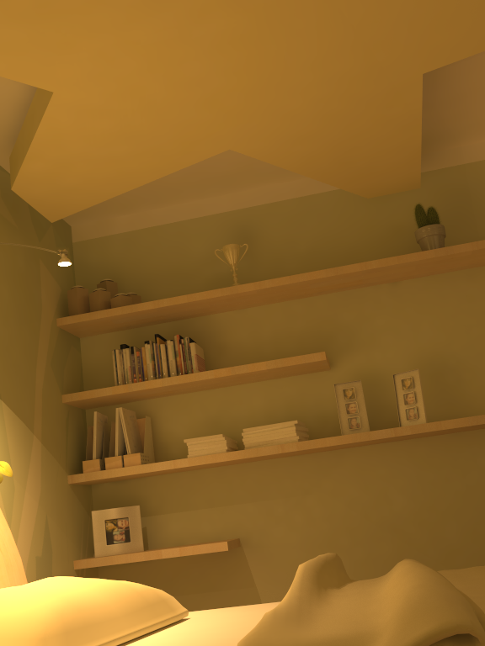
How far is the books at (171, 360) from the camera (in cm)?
381.5
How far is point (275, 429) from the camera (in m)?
3.641
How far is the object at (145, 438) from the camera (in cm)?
375.8
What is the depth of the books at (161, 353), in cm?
383.0
